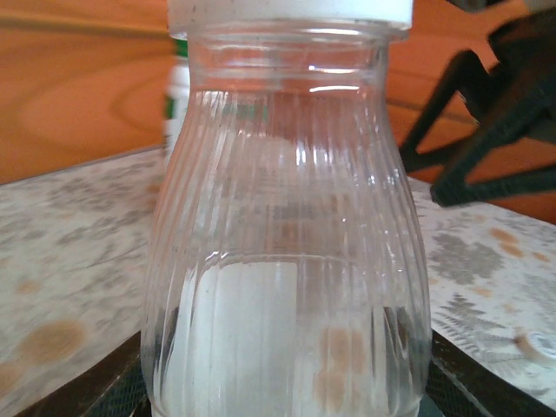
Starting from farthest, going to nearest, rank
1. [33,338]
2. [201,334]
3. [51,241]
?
1. [51,241]
2. [33,338]
3. [201,334]

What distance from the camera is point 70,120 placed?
0.51 metres

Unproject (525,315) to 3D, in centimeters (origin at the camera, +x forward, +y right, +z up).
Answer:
(34.3, 25.3, -11.1)

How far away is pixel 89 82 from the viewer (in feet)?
1.67

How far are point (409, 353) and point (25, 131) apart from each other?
558 millimetres

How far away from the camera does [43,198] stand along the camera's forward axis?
0.40 meters

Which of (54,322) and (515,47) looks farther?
(54,322)

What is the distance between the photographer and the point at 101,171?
19.27 inches

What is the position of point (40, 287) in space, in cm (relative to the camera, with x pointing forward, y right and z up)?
(28.1, -20.0, -6.7)

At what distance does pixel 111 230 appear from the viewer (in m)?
0.37

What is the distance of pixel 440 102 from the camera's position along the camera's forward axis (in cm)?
20.7

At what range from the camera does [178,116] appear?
313 mm

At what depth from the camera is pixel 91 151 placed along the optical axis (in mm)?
551

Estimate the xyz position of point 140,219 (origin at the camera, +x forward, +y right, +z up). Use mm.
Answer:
(395, -161, -14)

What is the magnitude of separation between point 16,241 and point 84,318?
13.6 cm

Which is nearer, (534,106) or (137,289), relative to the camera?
(534,106)

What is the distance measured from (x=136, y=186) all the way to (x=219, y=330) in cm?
44.9

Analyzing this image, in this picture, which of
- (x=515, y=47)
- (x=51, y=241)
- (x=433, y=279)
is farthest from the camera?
(x=433, y=279)

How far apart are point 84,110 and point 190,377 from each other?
1.869ft

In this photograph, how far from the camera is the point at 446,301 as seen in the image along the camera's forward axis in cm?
34.4

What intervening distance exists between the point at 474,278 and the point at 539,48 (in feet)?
1.00

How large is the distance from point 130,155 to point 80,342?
0.38 m

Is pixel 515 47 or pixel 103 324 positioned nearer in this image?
pixel 515 47
